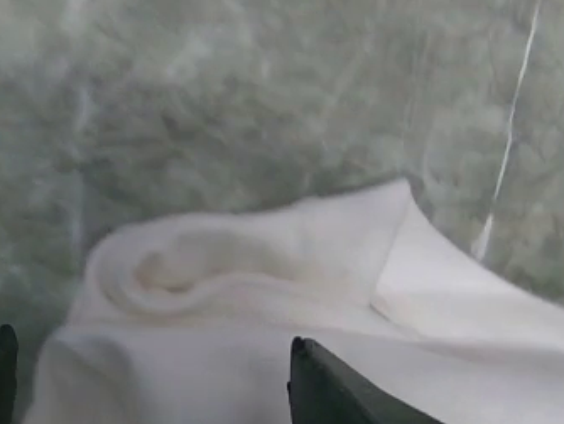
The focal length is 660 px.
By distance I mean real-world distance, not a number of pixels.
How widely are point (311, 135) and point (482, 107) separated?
0.191 feet

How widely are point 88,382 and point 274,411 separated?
4.5 cm

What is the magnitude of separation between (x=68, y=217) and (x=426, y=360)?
100 millimetres

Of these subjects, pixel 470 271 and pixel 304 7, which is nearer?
pixel 304 7

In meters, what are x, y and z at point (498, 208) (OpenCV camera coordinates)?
(0.067, 0.000, 0.220)

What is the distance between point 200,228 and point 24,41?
6.0 centimetres

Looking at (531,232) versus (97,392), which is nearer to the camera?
(97,392)

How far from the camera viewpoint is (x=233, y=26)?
17.3cm

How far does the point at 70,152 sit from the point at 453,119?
0.373 ft

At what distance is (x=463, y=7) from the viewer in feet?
0.671

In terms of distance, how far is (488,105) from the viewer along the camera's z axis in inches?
8.39

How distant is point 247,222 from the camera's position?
168 mm

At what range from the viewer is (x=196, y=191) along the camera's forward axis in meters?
0.173

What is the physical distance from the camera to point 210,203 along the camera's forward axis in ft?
0.575

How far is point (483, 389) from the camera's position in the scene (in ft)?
0.567

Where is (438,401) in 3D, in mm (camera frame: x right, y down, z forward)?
(38, 47, 167)

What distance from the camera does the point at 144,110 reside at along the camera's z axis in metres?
0.165

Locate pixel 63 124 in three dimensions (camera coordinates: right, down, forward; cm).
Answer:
(-5.3, -2.1, 15.6)

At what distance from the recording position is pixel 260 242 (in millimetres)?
168

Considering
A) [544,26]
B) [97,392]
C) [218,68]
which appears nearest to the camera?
[97,392]

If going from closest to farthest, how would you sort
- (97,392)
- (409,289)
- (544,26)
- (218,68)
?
(97,392) → (218,68) → (409,289) → (544,26)

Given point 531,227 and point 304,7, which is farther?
point 531,227

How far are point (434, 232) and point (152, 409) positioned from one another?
0.102 m
